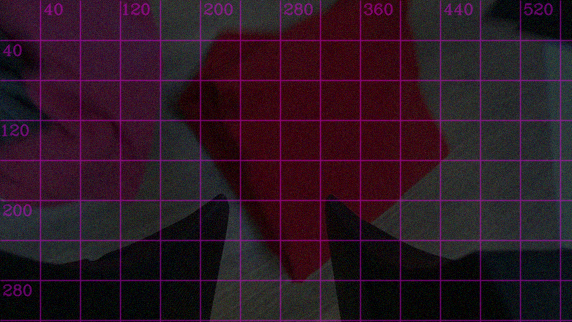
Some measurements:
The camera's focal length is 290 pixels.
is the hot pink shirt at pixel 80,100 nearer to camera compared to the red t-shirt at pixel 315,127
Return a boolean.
true
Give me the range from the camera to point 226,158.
Close to 9.1in.
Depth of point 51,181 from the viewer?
The depth is 4.3in.
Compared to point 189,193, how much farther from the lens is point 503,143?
About 9.5in further away.
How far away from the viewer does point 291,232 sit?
It's roughly 9.8in from the lens.
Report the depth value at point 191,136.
Close to 9.0in.
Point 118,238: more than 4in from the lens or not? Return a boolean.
true
